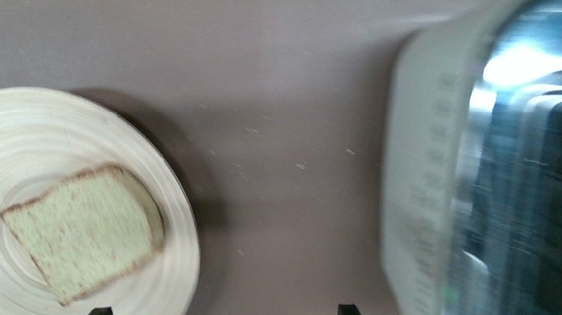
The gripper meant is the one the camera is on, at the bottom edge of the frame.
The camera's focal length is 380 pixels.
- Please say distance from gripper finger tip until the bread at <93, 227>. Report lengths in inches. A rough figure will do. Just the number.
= 10
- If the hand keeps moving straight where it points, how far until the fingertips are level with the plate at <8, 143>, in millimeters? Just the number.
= 224
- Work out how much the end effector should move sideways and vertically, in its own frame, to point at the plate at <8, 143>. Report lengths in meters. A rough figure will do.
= left 0.23; up 0.07
